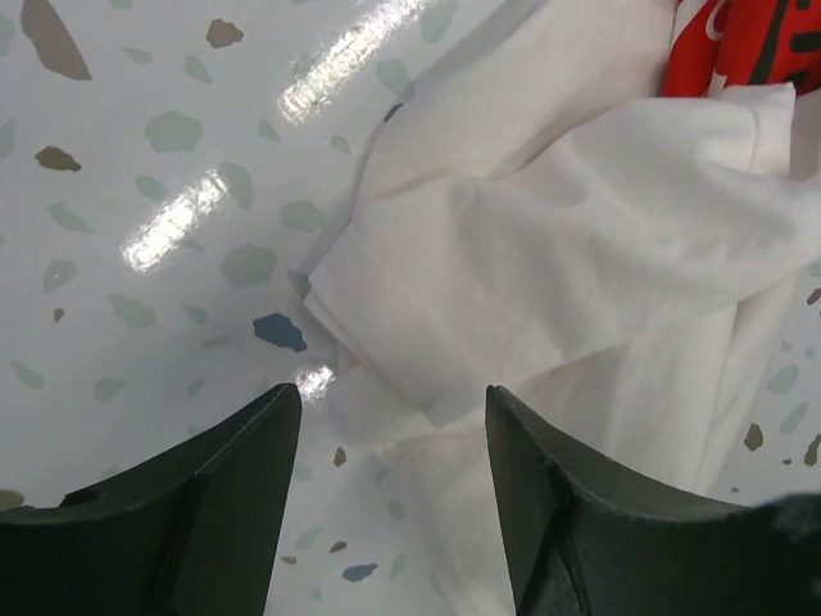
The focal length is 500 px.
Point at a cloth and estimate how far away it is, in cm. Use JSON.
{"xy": [599, 268], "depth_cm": 15.5}
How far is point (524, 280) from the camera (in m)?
0.169
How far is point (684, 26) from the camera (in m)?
0.186
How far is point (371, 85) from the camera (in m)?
0.177
